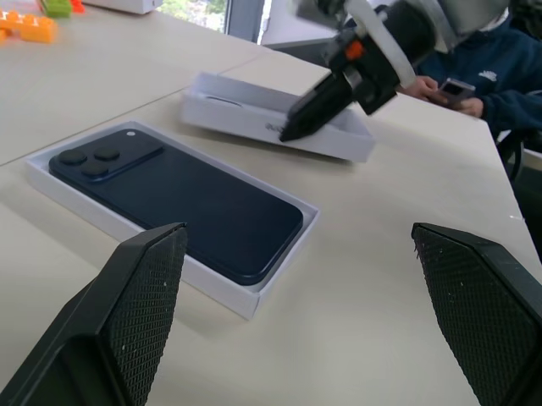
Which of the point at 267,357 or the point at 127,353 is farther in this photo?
the point at 267,357

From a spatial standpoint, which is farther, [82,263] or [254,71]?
[254,71]

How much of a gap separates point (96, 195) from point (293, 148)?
0.191 m

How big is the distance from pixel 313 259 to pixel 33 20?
1.464ft

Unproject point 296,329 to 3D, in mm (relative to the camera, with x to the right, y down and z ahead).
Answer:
(14, 68, 181)

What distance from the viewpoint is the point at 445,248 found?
8.6 centimetres

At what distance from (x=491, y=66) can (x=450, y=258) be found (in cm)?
114.6

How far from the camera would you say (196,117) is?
0.303 metres

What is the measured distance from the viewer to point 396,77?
255 millimetres

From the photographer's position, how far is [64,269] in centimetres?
17.9

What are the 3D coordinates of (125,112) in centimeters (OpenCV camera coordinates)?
(-14.0, -8.8, 32.4)

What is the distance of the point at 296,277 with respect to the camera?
0.690 ft

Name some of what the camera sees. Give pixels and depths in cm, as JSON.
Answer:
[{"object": "lid", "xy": [255, 114], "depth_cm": 29.9}]

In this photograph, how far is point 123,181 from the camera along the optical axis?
216mm

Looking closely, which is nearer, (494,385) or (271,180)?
(494,385)

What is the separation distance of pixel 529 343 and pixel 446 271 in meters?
0.028

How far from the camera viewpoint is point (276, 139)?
1.030ft

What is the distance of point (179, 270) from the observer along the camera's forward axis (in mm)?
98
